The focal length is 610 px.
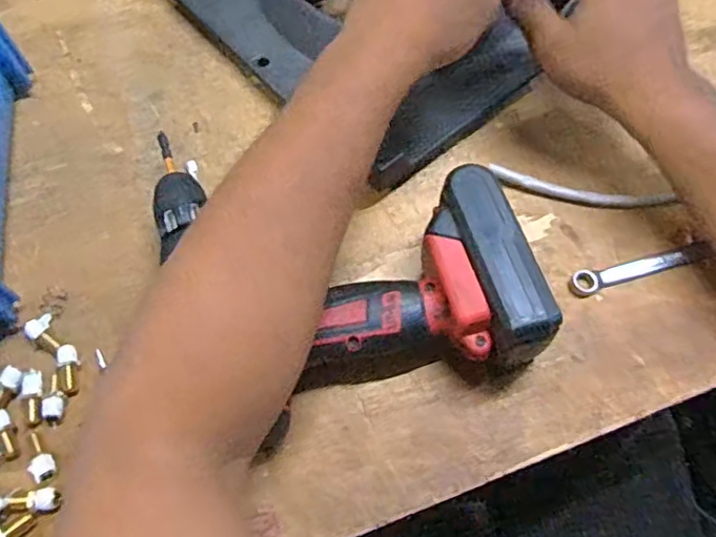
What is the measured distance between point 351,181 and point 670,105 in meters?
0.197

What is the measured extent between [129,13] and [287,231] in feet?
1.158

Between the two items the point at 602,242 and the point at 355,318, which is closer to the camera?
the point at 355,318

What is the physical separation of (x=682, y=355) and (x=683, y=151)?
12.2 centimetres

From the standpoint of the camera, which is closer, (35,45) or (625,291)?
(625,291)

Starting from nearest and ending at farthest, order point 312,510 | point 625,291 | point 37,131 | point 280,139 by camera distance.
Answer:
point 280,139
point 312,510
point 625,291
point 37,131

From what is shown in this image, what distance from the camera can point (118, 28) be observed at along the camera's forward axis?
507 millimetres

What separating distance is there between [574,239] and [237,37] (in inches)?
11.82

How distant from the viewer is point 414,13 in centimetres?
32.8

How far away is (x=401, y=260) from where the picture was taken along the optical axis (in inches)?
16.04

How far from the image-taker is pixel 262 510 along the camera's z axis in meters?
0.336

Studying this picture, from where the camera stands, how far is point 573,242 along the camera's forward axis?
1.353 feet

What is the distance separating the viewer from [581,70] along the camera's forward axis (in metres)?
0.377

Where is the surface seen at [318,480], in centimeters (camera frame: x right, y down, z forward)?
(-2.3, 12.0, 34.4)

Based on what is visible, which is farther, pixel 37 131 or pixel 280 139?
pixel 37 131

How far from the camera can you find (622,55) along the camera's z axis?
1.191 ft

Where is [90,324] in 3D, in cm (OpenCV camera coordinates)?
(-17.3, 3.6, 38.6)

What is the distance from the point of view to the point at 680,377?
37.1 cm

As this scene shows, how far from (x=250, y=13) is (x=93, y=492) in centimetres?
38.9

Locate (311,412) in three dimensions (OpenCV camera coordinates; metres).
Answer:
(-0.028, 0.086, 0.364)

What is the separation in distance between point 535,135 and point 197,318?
30.6 centimetres

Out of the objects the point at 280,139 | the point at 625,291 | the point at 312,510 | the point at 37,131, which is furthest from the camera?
the point at 37,131

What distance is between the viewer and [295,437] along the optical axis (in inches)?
14.03
